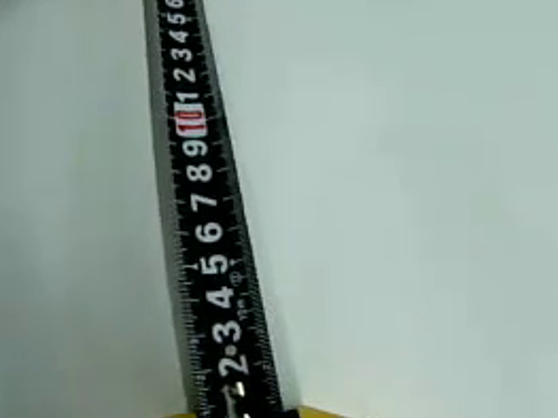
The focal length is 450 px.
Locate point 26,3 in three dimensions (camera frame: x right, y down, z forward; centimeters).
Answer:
(-12.5, -10.2, 18.2)

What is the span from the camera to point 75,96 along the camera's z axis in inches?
6.52

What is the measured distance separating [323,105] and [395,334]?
88 millimetres

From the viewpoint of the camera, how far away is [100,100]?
165mm

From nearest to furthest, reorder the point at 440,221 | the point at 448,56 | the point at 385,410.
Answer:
the point at 385,410 → the point at 440,221 → the point at 448,56

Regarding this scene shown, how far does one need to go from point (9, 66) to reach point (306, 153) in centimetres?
13.8

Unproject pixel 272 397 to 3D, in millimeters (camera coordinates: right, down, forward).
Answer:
(-1, 51, 114)

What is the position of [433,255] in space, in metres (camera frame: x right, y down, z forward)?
(0.055, 0.017, 0.152)

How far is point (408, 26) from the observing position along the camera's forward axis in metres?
0.183

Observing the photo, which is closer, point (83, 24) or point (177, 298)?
point (177, 298)

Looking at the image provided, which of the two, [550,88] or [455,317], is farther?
[550,88]

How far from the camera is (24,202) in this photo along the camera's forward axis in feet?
0.494

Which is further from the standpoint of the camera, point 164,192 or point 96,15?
point 96,15

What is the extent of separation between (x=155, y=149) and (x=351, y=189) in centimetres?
7.2

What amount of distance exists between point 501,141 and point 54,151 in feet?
0.589

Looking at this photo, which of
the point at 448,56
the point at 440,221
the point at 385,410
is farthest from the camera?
the point at 448,56

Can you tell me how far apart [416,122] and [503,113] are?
0.043m

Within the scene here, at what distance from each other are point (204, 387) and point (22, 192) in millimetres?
103

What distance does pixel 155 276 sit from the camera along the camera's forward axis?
0.478 ft

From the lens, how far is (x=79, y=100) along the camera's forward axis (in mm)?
165

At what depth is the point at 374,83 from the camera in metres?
0.172

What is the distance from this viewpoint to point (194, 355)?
11.5 centimetres

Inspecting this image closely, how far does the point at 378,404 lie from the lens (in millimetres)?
136
